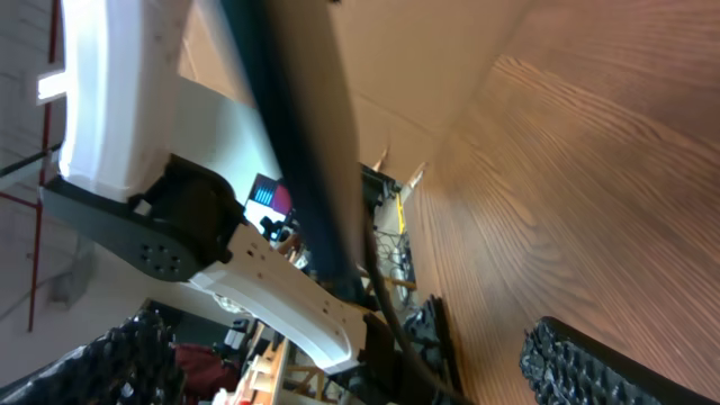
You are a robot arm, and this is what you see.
point column 488, row 368 camera distance	16.9 inches
spatial distance point column 425, row 61 to point column 206, row 155	124.3 inches
point column 206, row 155 distance to camera	138.5 inches
point column 674, row 348/point column 421, row 169 closer to camera	point column 674, row 348
